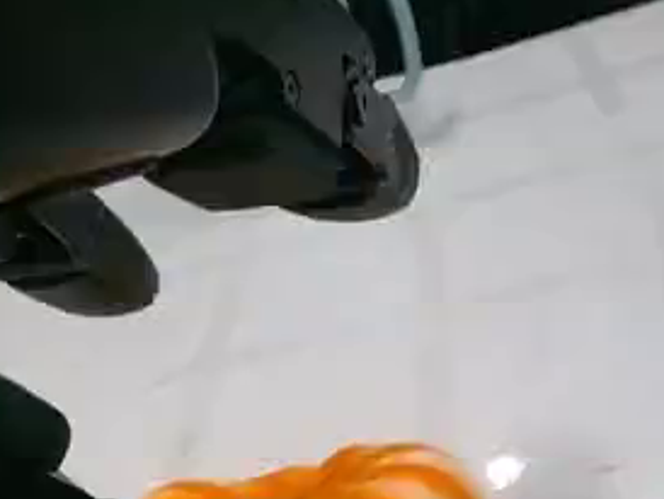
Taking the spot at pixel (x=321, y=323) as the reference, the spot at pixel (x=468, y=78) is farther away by seventeen centimetres.
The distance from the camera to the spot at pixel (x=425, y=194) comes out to forty-five centimetres.
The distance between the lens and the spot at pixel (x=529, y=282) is thirty-six centimetres.
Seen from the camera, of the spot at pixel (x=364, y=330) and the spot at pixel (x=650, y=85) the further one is the spot at pixel (x=650, y=85).
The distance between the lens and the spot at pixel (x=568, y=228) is thirty-eight centimetres.
